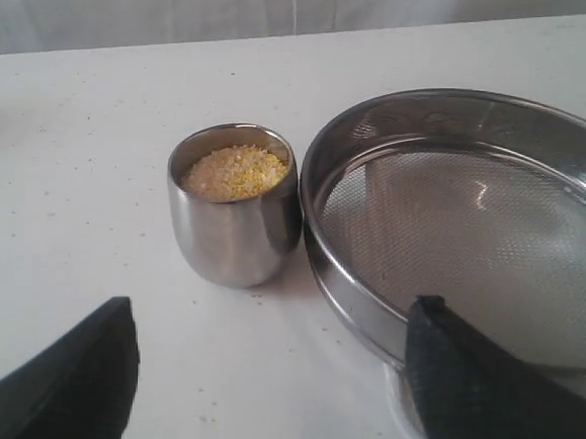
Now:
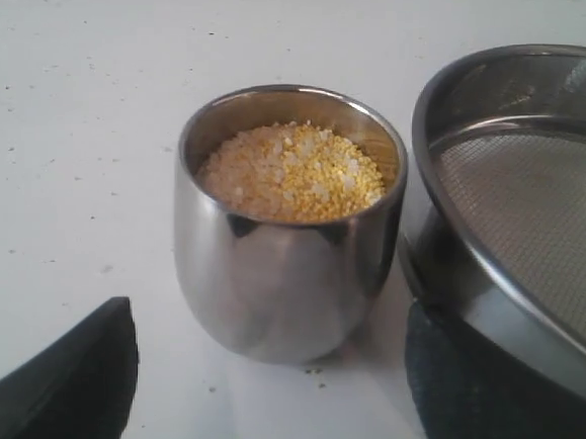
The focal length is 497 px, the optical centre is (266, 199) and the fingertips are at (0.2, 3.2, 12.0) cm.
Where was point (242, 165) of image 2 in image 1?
[209, 171]
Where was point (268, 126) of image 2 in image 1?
[229, 148]
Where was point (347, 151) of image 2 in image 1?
[272, 163]
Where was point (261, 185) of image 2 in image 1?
[216, 182]
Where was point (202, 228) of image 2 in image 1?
[182, 208]
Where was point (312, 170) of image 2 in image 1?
[247, 174]
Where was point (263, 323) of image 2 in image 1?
[217, 261]
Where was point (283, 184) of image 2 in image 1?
[229, 182]
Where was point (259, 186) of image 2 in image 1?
[215, 183]
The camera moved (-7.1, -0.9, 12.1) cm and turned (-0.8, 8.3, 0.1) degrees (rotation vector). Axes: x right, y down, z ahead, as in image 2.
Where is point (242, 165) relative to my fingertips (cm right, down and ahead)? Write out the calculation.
Same point in image 1: (209, 171)
Lens distortion: small
Corrected for the turn = (209, 171) rotated by (0.8, -8.3, -0.1) degrees = (134, 163)
Disparity in x = 134 - 242 = -108 px
Pixels from centre = 134 - 266 = -132 px
Depth = (focal length * move right - pixels from centre * move ahead) / disparity = (497 * (-7.1) - (-132) * 12.1) / (-108) = (-3528.7 - (-1597.2)) / (-108) = -1931.5 / (-108) = 17.9 cm
Right of the camera = (x - centre x) * depth / focal length = (242 - 266) * 17.9 / 497 = -0.9 cm
Down from the camera = (y - centre y) * depth / focal length = (165 - 199) * 17.9 / 497 = -1.2 cm
Offset = (right, down, depth) - fingertips = (-0.9, -1.2, 17.9) - (0.2, 3.2, 12.0) = (-1.1, -4.4, 5.9) cm
Between the fingers? no
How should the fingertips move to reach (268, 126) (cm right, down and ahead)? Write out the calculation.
Same point in image 1: (229, 148)
Lens distortion: small
Corrected for the turn = (229, 148) rotated by (0.8, -8.3, -0.1) degrees = (155, 140)
Disparity in x = 155 - 268 = -113 px
Pixels from centre = 155 - 266 = -111 px
Depth = (focal length * move right - pixels from centre * move ahead) / disparity = (497 * (-7.1) - (-111) * 12.1) / (-113) = (-3528.7 - (-1343.1)) / (-113) = -2185.6 / (-113) = 19.3 cm
Right of the camera = (x - centre x) * depth / focal length = (268 - 266) * 19.3 / 497 = 0.1 cm
Down from the camera = (y - centre y) * depth / focal length = (126 - 199) * 19.3 / 497 = -2.8 cm
Offset = (right, down, depth) - fingertips = (0.1, -2.8, 19.3) - (0.2, 3.2, 12.0) = (-0.1, -6.0, 7.3) cm
Between the fingers? no
